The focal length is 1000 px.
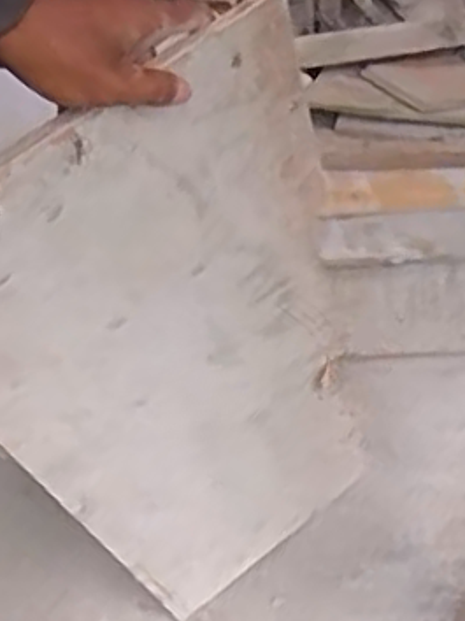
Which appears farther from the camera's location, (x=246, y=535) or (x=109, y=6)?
(x=246, y=535)

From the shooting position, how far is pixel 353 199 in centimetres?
146.6

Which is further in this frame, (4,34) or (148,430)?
(148,430)

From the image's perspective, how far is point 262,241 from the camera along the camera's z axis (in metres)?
0.755

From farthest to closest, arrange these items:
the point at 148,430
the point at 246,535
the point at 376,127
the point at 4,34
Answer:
the point at 376,127 → the point at 246,535 → the point at 148,430 → the point at 4,34

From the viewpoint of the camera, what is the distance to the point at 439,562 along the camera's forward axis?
4.133 feet

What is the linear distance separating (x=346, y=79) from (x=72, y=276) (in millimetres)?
975

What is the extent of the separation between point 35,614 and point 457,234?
0.744 m

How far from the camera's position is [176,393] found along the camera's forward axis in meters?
0.853

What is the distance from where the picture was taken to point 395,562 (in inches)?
49.43

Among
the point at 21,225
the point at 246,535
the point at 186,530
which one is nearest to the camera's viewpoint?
the point at 21,225

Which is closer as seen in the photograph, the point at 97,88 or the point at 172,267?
the point at 97,88

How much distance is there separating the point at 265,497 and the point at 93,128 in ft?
2.199

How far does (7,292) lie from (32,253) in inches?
1.38

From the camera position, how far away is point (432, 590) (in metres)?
1.254

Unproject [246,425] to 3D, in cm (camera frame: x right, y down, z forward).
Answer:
(1.4, 10.8, 97.6)

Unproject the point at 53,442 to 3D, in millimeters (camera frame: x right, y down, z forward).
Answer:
(-137, 100, 807)

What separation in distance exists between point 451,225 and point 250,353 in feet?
2.206

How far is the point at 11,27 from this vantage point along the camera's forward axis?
1.615ft

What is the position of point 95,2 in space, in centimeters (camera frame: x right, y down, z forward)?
(-7.3, -16.3, 52.0)

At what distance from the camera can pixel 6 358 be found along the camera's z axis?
69.4 centimetres

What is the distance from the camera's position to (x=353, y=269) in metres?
1.409

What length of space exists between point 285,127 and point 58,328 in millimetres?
206
